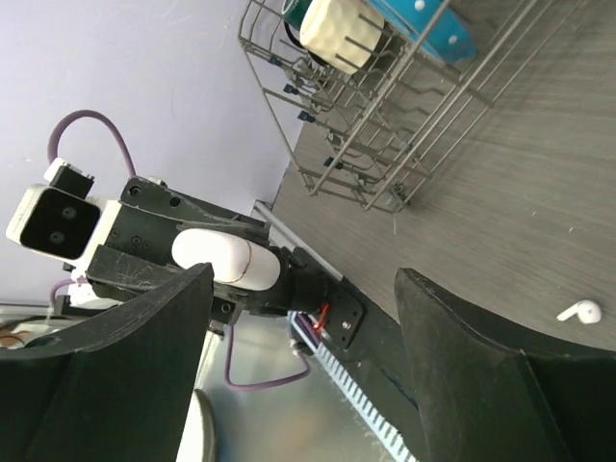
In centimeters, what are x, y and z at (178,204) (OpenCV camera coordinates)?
(-8.6, -1.7, 24.7)

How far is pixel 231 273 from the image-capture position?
17.1cm

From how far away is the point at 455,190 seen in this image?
415mm

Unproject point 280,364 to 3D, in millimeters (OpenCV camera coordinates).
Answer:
(-48, 222, 626)

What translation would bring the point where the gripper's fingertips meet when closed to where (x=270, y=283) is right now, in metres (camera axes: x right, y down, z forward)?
(-0.016, 0.008, 0.037)

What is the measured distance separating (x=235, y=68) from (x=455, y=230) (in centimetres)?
49.7

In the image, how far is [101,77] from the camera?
587 mm

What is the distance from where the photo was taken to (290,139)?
0.782 m

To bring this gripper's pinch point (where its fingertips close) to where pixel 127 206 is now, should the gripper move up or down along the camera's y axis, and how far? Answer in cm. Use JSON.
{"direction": "up", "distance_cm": 3.4}

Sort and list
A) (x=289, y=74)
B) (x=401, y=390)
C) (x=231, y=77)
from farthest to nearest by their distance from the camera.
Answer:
(x=231, y=77) > (x=289, y=74) > (x=401, y=390)

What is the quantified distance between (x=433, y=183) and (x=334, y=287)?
20.2 cm

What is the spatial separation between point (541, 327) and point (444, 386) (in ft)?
0.933

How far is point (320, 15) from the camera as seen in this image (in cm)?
47.1

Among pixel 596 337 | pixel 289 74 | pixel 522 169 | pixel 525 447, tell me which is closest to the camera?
pixel 525 447

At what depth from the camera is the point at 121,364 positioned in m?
0.078

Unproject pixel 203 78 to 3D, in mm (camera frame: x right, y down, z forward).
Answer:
(-187, -268, 662)

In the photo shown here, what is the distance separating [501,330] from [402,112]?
1.498 ft

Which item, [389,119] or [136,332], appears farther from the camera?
[389,119]

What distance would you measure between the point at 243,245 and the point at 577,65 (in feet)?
1.149

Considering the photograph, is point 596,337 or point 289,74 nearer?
point 596,337

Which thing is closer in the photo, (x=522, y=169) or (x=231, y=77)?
(x=522, y=169)

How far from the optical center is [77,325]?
0.278ft

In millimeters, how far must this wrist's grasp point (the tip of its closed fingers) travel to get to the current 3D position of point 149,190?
149

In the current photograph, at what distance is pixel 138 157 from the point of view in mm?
661

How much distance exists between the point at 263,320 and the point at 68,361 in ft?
2.152

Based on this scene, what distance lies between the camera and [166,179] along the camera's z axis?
0.701 meters

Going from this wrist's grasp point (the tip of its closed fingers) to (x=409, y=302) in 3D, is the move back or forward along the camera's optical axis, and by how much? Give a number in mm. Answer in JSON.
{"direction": "back", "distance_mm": 22}
